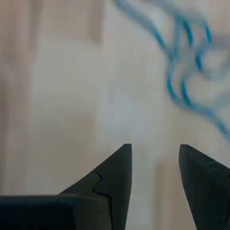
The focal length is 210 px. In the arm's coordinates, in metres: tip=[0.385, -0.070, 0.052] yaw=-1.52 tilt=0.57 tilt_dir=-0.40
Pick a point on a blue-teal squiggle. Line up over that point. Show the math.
Blue-teal squiggle: pixel (186, 95)
Where the gripper would land: (136, 152)
Gap right in the picture ≈ 0.039 m
Gap up in the picture ≈ 0.044 m
Picture right, in the arm's axes = (cos(yaw), sin(yaw)) = (cos(-1.52), sin(-1.52)) = (0.051, -0.999)
Picture up, in the arm's axes = (-sin(yaw), cos(yaw)) = (0.999, 0.051)
Move = gap right × picture right + gap up × picture up = 0.039 × (0.051, -0.999) + 0.044 × (0.999, 0.051) = (0.046, -0.037) m
New position = tip + move = (0.385, -0.070) + (0.046, -0.037) = (0.431, -0.107) m
Length of the move = √(0.046² + (-0.037)²) = 0.059 m
Lined up already (within 0.02 m)? 0.059 ≥ 0.02, so no
